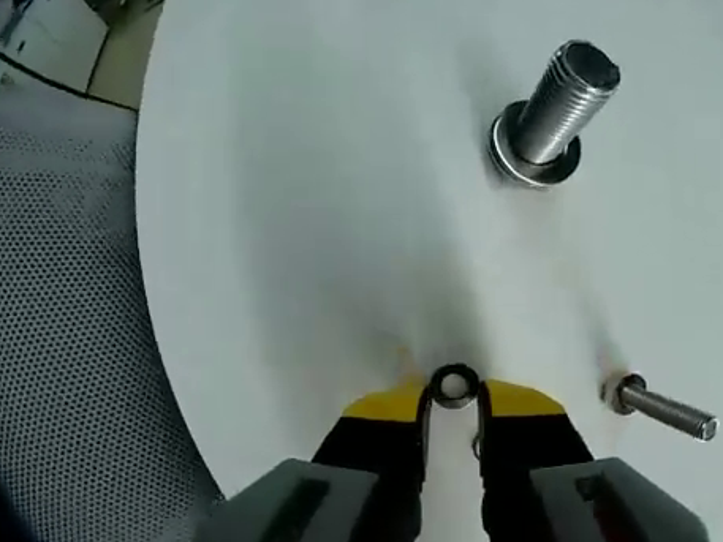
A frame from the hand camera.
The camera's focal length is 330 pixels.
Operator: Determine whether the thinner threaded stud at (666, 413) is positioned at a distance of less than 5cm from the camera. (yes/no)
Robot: no
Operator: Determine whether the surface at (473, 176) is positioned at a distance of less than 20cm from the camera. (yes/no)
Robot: yes
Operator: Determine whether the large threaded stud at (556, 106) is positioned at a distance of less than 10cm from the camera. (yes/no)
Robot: yes
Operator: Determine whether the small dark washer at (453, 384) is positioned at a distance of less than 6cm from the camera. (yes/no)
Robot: no
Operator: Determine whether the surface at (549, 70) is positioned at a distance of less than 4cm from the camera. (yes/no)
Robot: no
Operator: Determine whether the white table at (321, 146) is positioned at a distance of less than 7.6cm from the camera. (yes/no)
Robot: no
